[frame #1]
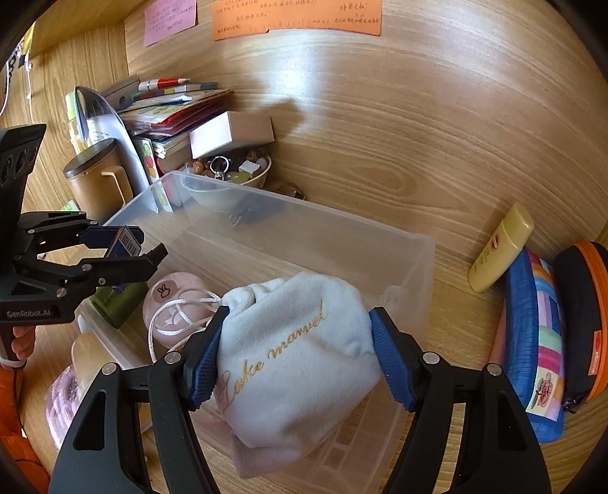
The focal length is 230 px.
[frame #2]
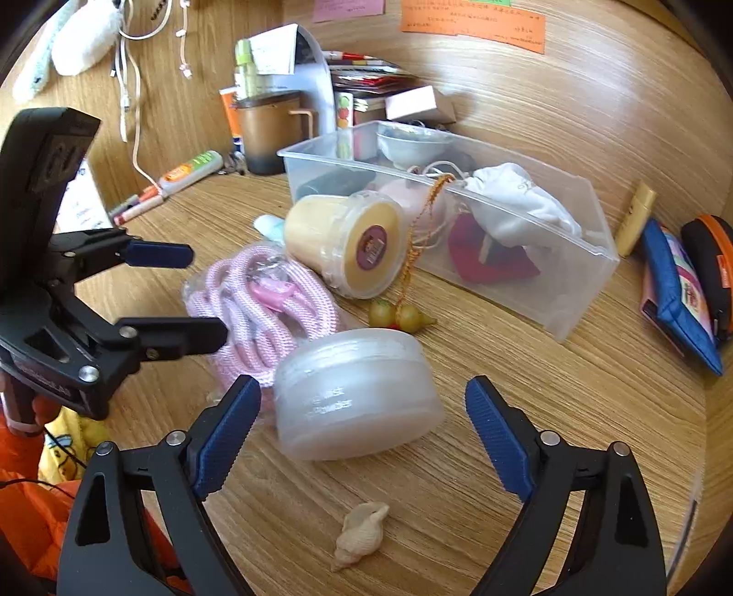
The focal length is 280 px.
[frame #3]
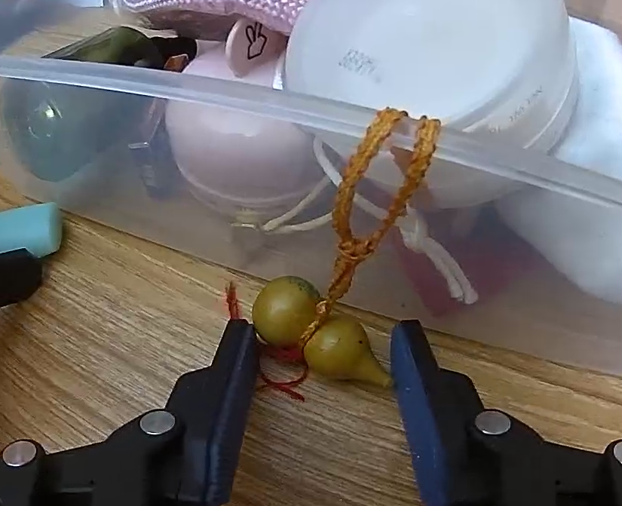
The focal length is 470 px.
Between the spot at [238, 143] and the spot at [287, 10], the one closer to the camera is the spot at [238, 143].
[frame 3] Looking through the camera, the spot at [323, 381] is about 12.6 centimetres away.
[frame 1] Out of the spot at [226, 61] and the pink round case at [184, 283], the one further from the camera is the spot at [226, 61].
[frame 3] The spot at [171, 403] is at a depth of 8.6 centimetres.
